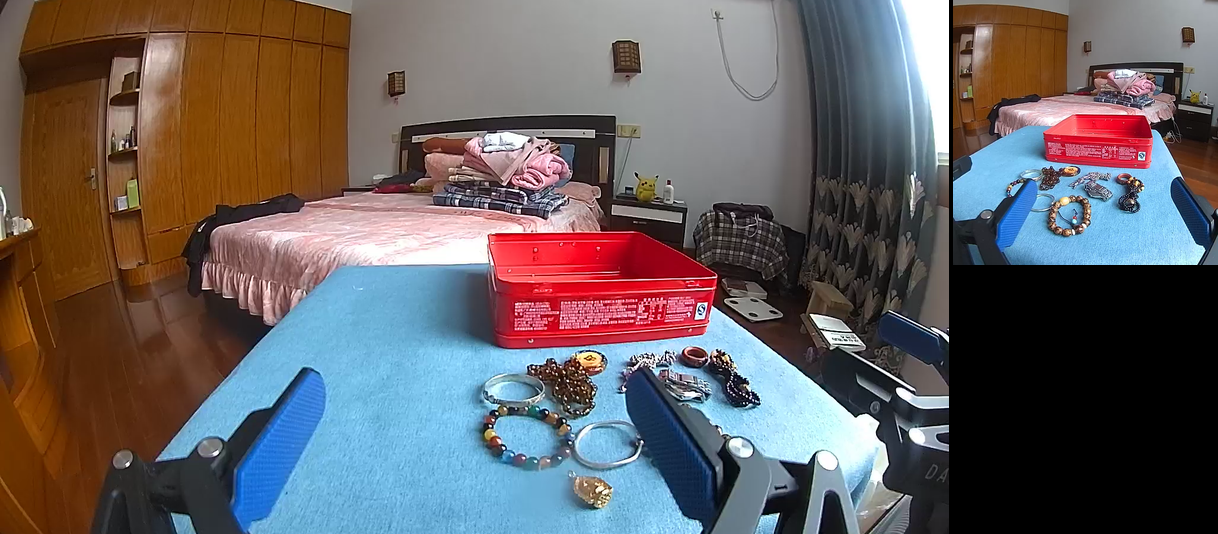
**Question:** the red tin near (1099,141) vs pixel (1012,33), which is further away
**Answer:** pixel (1012,33)

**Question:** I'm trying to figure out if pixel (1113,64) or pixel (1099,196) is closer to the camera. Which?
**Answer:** pixel (1099,196)

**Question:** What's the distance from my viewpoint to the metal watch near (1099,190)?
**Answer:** about 25.2cm

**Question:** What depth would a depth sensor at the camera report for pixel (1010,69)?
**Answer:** about 302.1cm

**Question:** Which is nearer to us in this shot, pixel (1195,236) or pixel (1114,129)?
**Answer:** pixel (1195,236)

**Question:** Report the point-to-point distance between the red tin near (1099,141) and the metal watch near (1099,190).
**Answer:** about 11.5cm

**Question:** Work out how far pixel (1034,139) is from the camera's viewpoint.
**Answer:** about 53.8cm

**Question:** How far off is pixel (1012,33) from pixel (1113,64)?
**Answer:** about 224.8cm

